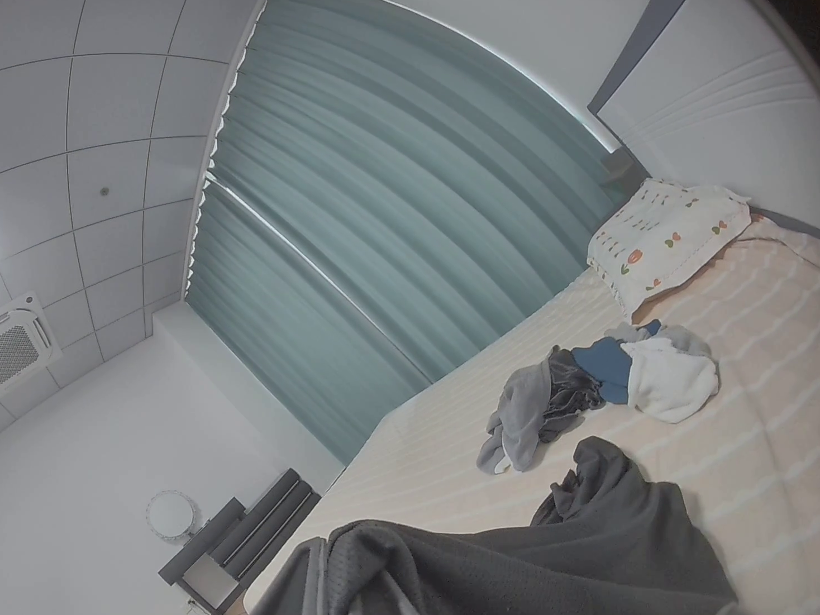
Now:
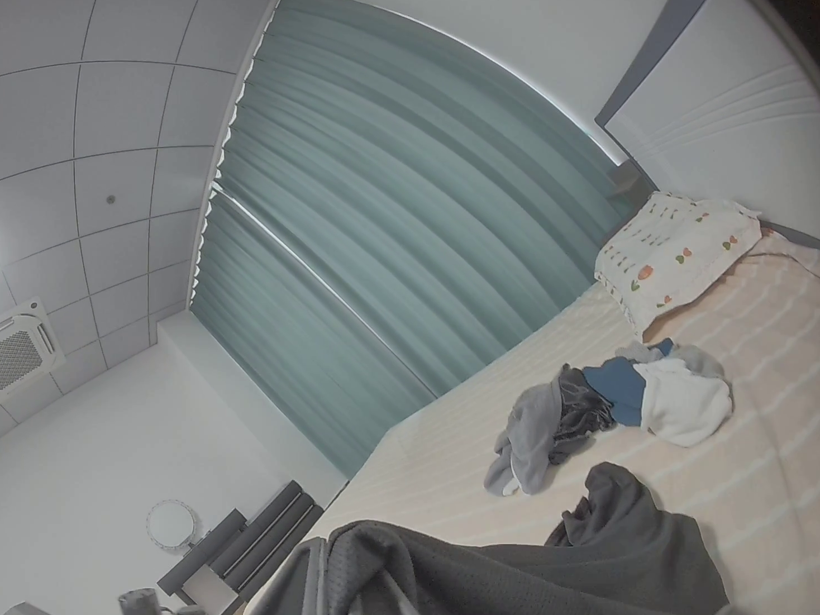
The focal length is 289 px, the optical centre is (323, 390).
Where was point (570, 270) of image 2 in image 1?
[563, 256]
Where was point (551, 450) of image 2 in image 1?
[541, 428]
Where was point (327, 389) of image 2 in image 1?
[323, 377]
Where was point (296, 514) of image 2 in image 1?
[294, 501]
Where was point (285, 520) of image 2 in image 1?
[283, 508]
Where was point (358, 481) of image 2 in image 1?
[355, 467]
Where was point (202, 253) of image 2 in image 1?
[196, 243]
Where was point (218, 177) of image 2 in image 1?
[211, 167]
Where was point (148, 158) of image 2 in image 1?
[141, 150]
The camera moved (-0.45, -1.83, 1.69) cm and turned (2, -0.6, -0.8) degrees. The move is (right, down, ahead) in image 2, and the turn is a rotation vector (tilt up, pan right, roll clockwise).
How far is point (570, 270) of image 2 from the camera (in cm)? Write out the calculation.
In image 1: (563, 256)
Lens distortion: too large to triangulate
Depth by eye ≈ 110.3 cm
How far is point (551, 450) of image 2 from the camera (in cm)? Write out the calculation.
In image 1: (541, 428)
Lens distortion: too large to triangulate
Depth by eye ≈ 47.0 cm
